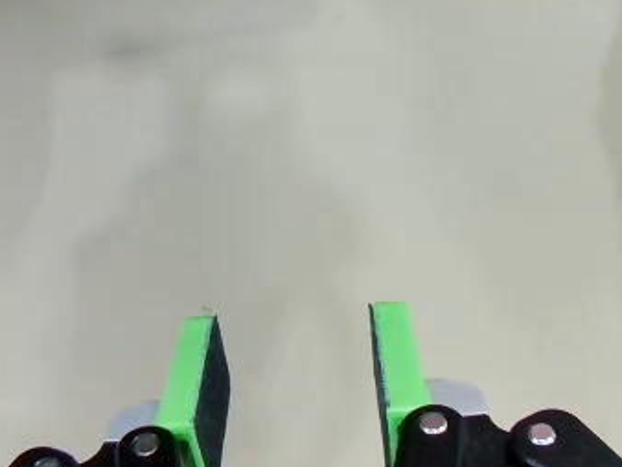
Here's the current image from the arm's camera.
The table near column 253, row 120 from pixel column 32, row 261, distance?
approx 5.5 in
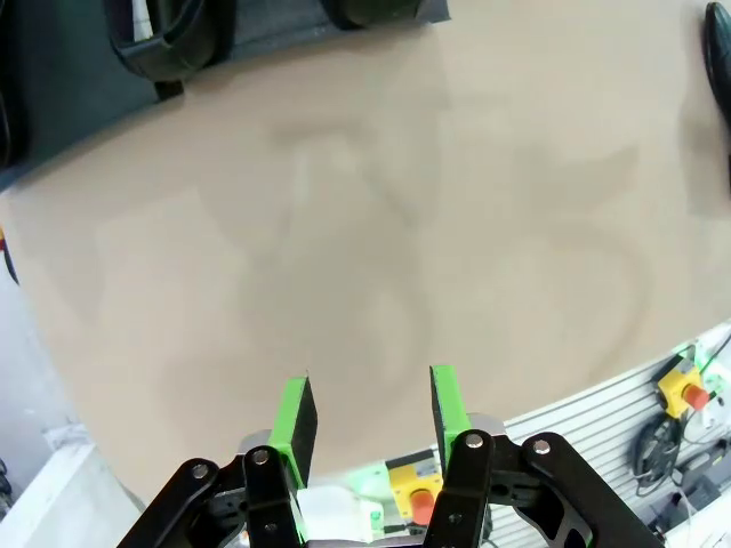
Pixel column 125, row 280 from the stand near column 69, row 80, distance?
approx 7.6 in
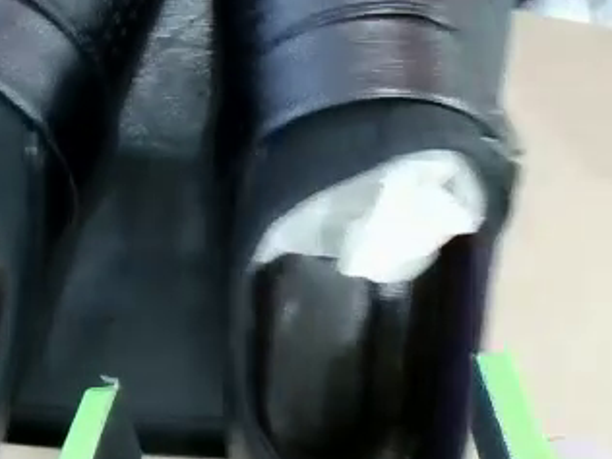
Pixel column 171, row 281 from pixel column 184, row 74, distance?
approx 2.7 in
